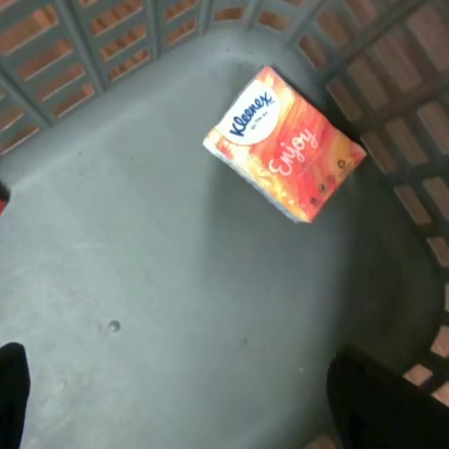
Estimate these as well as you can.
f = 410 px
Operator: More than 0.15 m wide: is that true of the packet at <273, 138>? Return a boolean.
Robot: false
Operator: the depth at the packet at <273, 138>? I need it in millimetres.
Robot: 218
